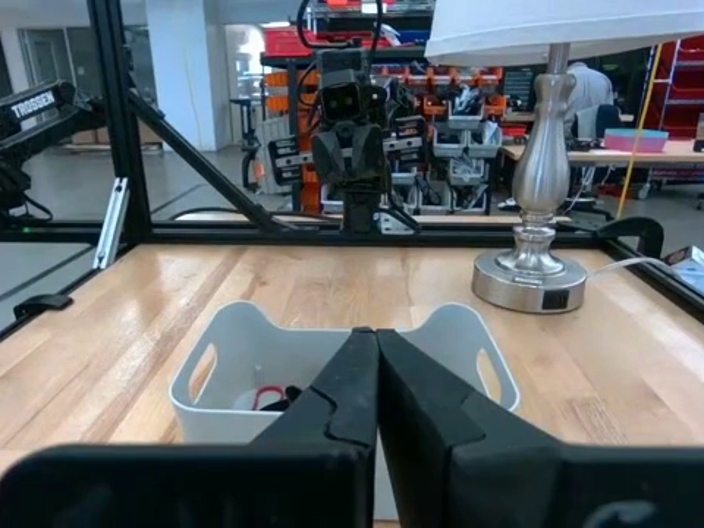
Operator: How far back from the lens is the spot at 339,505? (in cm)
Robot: 3.6 cm.
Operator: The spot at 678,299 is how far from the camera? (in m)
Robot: 0.516 m.
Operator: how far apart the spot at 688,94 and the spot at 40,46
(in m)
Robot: 4.814 m.
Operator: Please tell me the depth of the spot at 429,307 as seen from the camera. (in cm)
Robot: 51.1 cm.
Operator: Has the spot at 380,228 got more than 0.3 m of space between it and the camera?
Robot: Yes.
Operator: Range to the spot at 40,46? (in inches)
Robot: 150.2 in.
